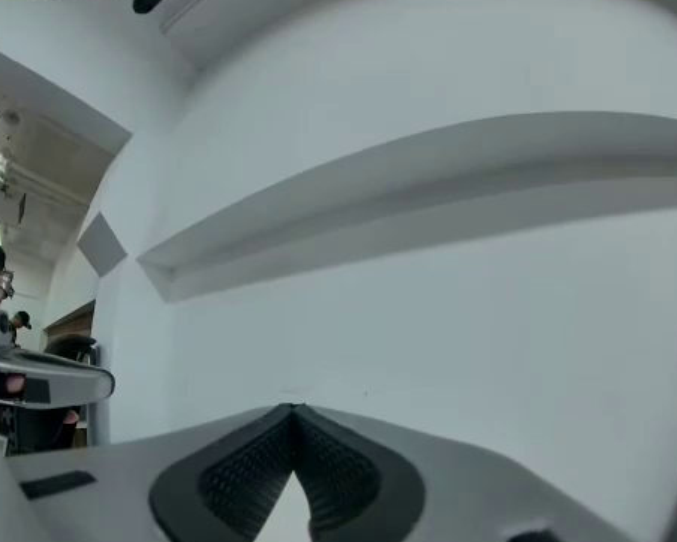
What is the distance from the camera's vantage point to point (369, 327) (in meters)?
0.475

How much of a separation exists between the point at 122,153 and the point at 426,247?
127.6cm

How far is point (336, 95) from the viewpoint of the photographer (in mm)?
509

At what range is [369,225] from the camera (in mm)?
559

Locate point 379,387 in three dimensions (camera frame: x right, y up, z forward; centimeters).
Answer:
(8.9, -23.0, 42.3)

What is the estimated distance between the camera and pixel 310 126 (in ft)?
1.627

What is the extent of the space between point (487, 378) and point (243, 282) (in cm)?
64.3

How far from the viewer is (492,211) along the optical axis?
1.556 feet

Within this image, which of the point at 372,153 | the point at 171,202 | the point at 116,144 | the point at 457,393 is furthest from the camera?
the point at 116,144

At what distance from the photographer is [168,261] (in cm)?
72.2

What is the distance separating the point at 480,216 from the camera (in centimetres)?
48.1

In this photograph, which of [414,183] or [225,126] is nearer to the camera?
[414,183]

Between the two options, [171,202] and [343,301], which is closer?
[343,301]

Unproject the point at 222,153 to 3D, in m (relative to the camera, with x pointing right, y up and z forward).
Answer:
(-0.343, 0.377, 0.608)

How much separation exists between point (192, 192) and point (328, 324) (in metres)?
0.581

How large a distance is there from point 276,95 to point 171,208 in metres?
0.512

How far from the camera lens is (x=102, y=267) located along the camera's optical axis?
2.256 ft

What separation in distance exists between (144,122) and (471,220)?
1.406 meters

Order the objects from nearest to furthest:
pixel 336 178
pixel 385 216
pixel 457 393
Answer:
pixel 457 393 < pixel 336 178 < pixel 385 216

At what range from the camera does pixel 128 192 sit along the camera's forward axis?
0.658 m

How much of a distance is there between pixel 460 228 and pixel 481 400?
348 mm

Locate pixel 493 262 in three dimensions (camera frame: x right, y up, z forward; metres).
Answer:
(0.320, 0.022, 0.439)

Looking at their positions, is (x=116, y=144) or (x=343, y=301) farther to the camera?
(x=116, y=144)
